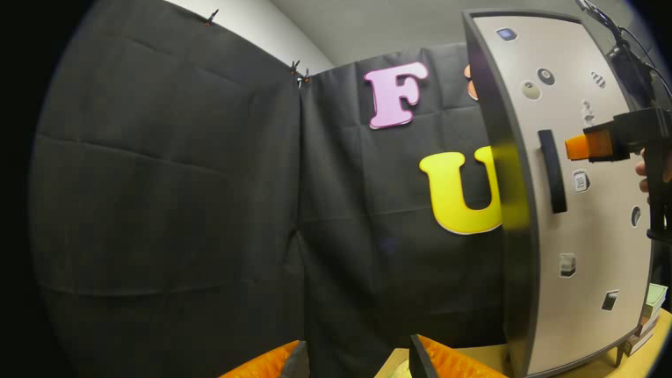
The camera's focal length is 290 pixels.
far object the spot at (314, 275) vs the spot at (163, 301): The spot at (314, 275).
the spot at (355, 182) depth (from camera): 43.8 inches.
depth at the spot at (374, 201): 41.9 inches.
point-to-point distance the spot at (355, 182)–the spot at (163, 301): 36.3 inches.
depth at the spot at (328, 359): 41.5 inches.
